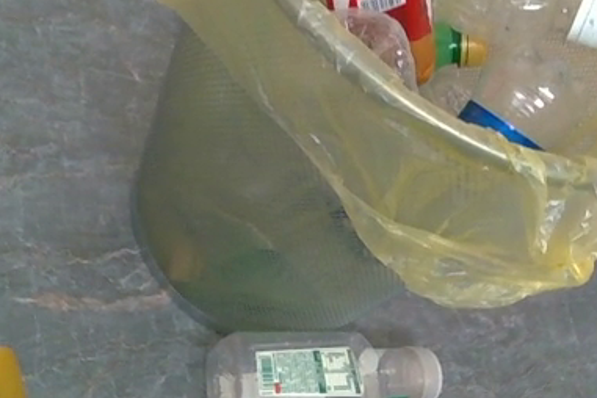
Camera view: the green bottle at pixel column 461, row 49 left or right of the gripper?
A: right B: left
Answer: A
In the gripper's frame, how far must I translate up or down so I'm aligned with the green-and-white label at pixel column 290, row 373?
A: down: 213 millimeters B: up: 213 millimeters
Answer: A
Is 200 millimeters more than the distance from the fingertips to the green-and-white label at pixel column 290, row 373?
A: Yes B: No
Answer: B
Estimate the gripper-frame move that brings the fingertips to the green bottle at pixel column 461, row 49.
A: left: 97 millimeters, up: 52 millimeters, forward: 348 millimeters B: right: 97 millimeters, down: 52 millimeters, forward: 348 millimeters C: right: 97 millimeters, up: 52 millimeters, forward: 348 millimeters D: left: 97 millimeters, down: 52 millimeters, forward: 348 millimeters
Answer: B
